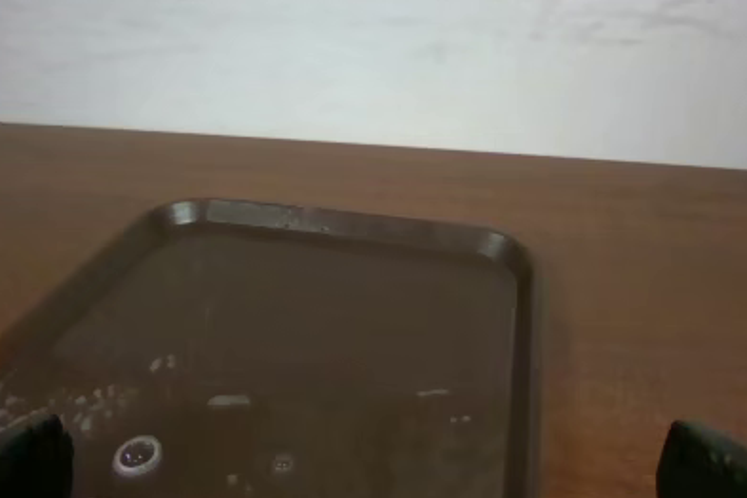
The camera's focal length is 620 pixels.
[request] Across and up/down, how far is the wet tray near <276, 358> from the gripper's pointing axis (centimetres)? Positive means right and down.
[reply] [-5.1, 15.0]
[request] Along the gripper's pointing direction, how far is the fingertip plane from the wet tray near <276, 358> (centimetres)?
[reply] 22.2
